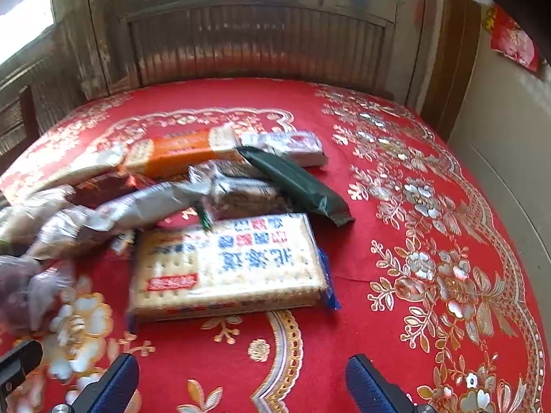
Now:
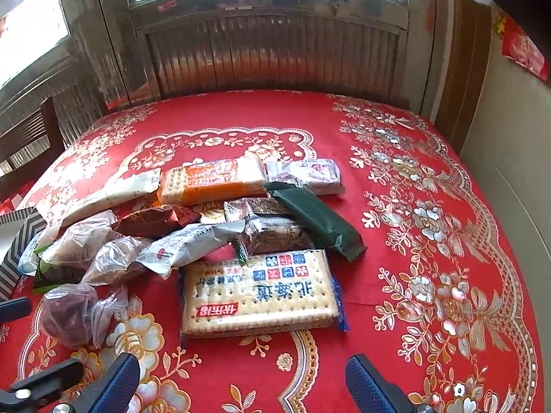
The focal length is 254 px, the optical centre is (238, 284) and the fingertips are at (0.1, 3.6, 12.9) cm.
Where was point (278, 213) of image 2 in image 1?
[250, 176]
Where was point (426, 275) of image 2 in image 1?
[424, 251]
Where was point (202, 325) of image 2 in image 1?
[153, 301]
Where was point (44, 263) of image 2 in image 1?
out of view
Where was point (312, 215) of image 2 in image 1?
[290, 176]
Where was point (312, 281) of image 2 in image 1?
[292, 248]
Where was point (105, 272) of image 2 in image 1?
[51, 243]
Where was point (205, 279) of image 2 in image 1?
[161, 247]
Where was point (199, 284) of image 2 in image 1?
[152, 253]
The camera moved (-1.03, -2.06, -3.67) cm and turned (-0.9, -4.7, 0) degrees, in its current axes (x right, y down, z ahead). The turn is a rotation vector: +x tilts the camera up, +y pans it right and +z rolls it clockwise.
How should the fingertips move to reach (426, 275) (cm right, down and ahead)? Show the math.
Same point in image 1: (424, 251)
Lens distortion: too large to triangulate
Depth ~ 18.6 cm
Right of the camera ~ 17.2 cm
Down from the camera ~ -0.9 cm
From the fingertips = (right, down, depth) - fingertips = (17.2, -0.9, 18.6) - (0.1, 3.6, 12.9) = (17.1, -4.5, 5.7) cm
Between the fingers? no
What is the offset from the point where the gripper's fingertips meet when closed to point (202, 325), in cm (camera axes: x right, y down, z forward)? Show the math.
Same point in image 1: (153, 301)
Lens distortion: small
Without the rotation = (153, 301) rotated by (0.9, 4.7, 0) degrees = (176, 297)
Shift in y = 297 - 325 = -28 px
Pixels from centre = 297 - 284 = 13 px
Depth = (focal length * move down - pixels from centre * move ahead) / shift = (254 * (-2.06) - 13 * (-3.67)) / (-28) = (-523.24 - (-47.71)) / (-28) = -475.53 / (-28) = 17.0 cm
Right of the camera = (x - centre x) * depth / focal length = (202 - 238) * 17.0 / 254 = -2.4 cm
Down from the camera = (y - centre y) * depth / focal length = (325 - 284) * 17.0 / 254 = 2.7 cm
From the fingertips = (right, down, depth) - fingertips = (-2.4, 2.7, 17.0) - (0.1, 3.6, 12.9) = (-2.5, -0.9, 4.1) cm
Between the fingers? no
